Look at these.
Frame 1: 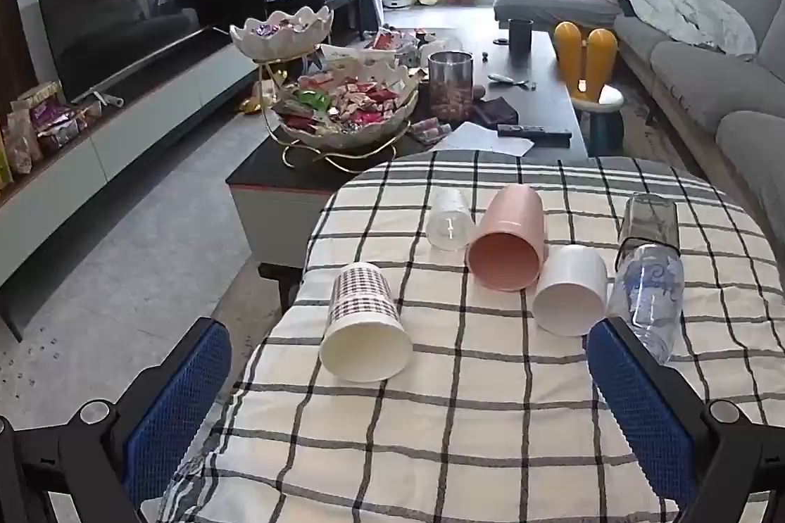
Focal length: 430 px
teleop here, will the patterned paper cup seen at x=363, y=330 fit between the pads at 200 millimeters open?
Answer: Yep
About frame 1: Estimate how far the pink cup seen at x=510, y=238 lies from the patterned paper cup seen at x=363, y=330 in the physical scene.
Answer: 170 millimeters
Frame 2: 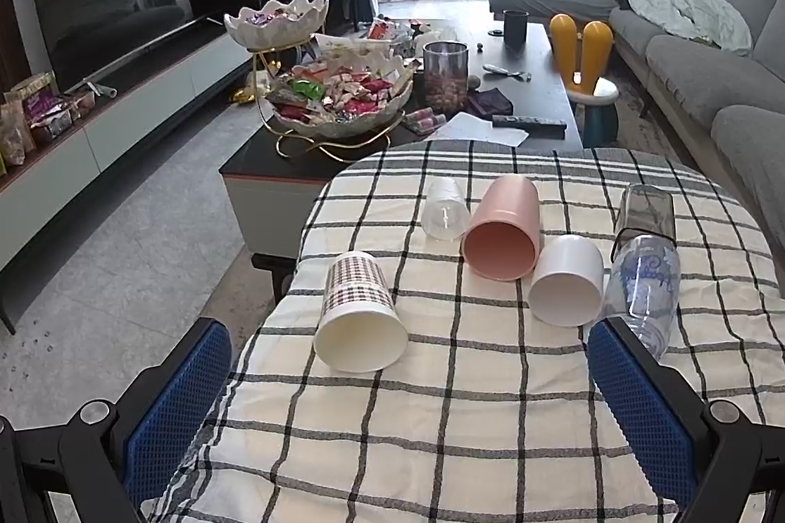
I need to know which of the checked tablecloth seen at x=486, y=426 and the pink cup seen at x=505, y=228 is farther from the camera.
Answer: The pink cup
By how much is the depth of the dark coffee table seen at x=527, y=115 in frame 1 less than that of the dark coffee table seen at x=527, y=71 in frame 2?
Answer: 214 millimeters
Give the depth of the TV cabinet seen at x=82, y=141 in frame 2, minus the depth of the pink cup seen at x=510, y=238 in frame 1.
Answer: 755 millimeters
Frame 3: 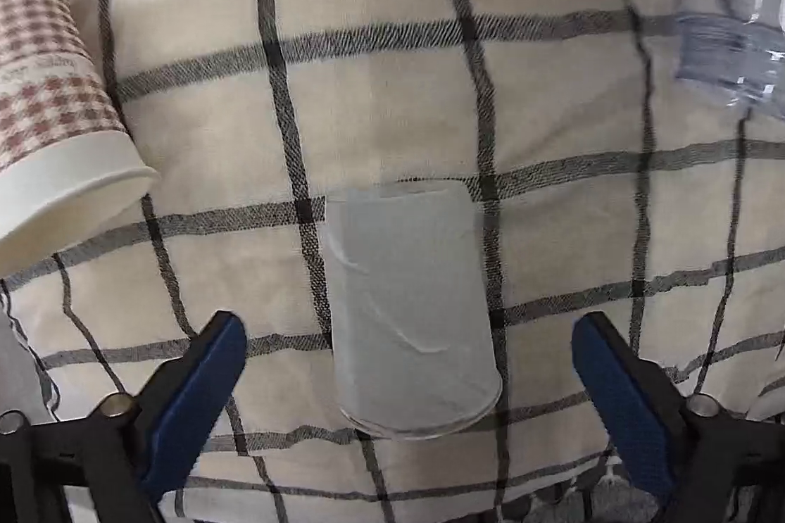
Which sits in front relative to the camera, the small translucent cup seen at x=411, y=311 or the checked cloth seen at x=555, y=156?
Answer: The small translucent cup
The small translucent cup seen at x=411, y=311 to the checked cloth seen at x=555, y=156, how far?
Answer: 71 millimeters
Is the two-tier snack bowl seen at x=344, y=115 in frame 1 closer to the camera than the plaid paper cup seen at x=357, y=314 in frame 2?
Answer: Nope
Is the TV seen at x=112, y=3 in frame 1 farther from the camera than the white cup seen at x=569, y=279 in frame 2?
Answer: Yep
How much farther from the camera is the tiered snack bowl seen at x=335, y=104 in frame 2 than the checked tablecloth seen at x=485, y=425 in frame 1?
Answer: 472 millimeters
